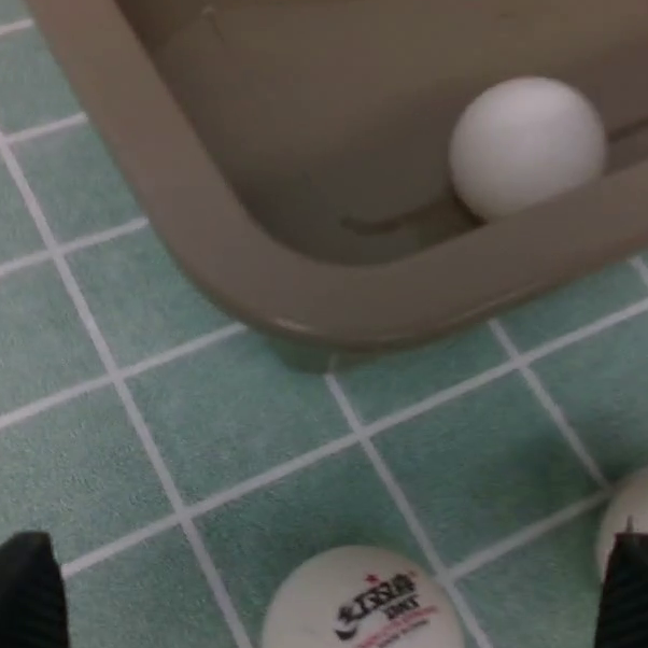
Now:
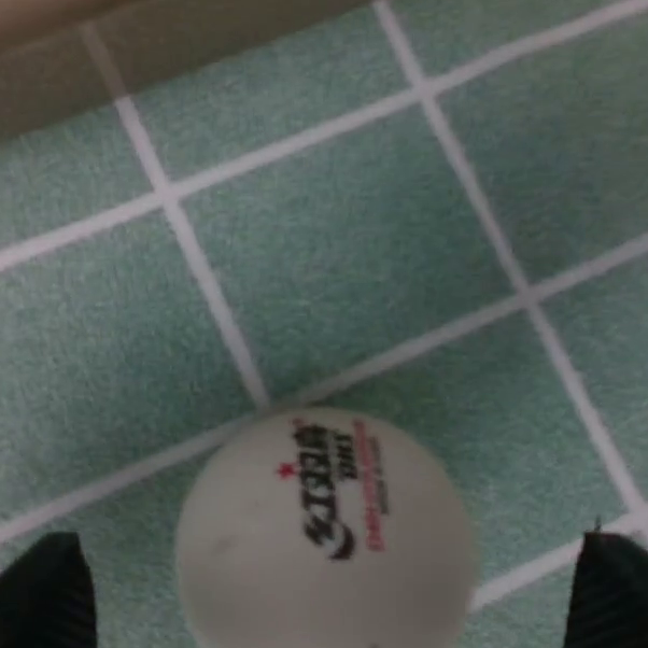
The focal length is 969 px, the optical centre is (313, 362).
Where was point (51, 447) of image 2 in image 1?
[484, 512]
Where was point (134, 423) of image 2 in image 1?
[531, 497]
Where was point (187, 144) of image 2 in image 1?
[529, 332]
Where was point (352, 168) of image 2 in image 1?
[631, 342]
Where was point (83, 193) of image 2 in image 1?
[474, 362]
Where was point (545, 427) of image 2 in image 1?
out of view
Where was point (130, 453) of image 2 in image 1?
[533, 515]
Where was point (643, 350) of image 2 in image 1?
out of view
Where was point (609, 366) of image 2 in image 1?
out of view
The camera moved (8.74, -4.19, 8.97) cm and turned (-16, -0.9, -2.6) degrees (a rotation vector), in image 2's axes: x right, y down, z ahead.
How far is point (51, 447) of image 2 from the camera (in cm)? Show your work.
In image 1: (484, 512)
Lens distortion: small
Without the rotation = (484, 512) rotated by (16, 0.9, 2.6) degrees = (498, 248)
Disparity in x = 498 - 51 = 447 px
Pixels from centre = 498 - 313 = 185 px
Depth = (focal length * move right - pixels from centre * move ahead) / disparity = (969 * 8.74 - 185 * 8.97) / 447 = (8469.06 - 1659.45) / 447 = 6809.61 / 447 = 15.2 cm
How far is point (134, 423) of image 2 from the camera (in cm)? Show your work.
In image 1: (531, 497)
Lens distortion: small
Without the rotation = (531, 497) rotated by (16, 0.9, 2.6) degrees = (547, 235)
Disparity in x = 547 - 134 = 413 px
Pixels from centre = 547 - 313 = 234 px
Depth = (focal length * move right - pixels from centre * move ahead) / disparity = (969 * 8.74 - 234 * 8.97) / 413 = (8469.06 - 2098.98) / 413 = 6370.08 / 413 = 15.4 cm
